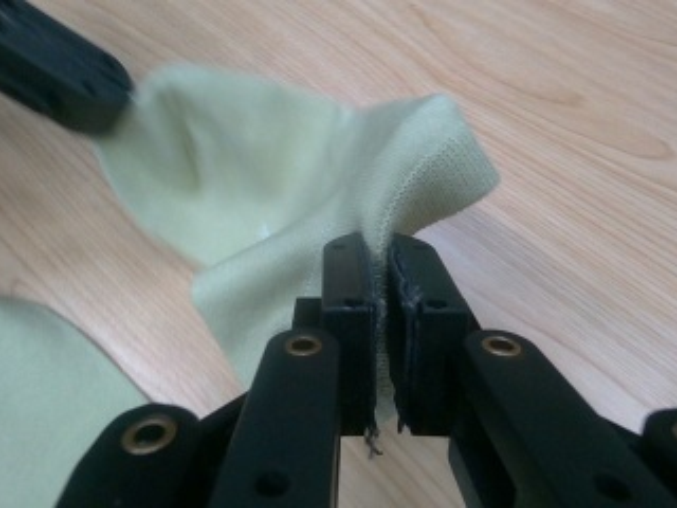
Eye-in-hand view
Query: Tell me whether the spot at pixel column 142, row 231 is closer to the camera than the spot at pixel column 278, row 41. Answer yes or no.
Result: yes
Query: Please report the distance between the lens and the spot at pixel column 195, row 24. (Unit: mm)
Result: 245
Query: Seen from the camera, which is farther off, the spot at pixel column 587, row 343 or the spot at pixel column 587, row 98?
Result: spot at pixel column 587, row 98
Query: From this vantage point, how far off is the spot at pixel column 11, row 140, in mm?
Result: 218
